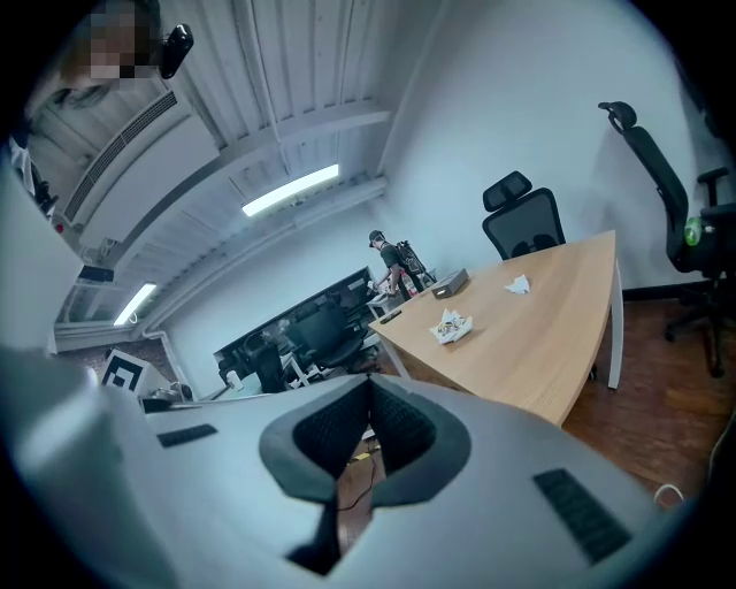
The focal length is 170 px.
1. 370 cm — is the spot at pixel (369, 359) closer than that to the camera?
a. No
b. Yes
b
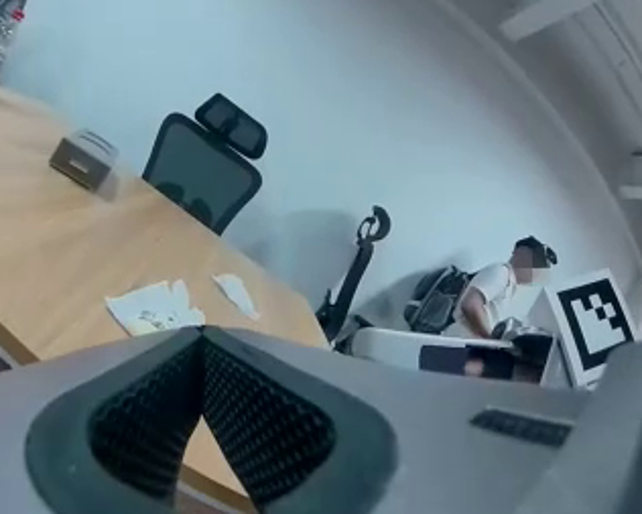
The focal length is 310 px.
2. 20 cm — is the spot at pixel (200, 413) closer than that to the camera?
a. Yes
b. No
a
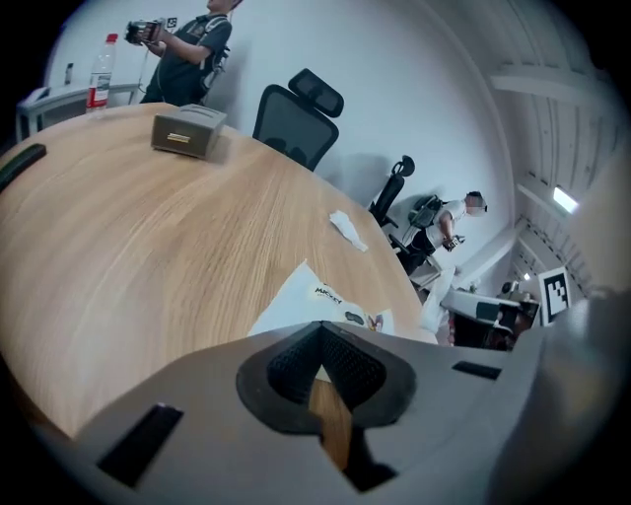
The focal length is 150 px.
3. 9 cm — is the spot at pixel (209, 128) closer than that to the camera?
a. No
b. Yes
a
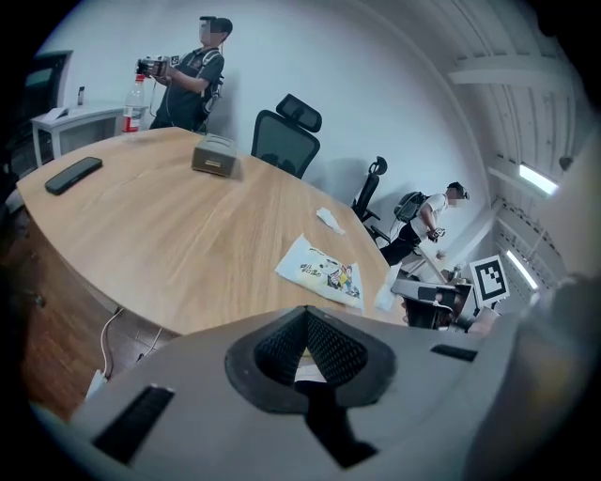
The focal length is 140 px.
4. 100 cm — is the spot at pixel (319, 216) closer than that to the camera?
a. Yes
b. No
a
